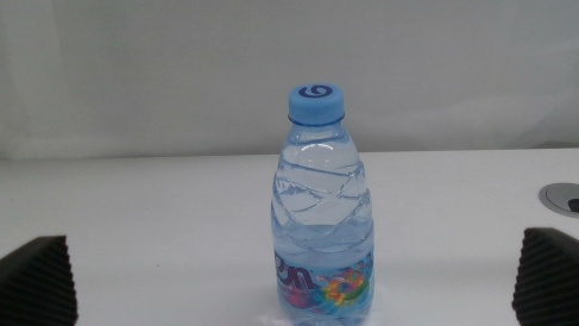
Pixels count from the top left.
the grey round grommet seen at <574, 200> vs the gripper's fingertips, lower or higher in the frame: higher
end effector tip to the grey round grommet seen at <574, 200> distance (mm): 448
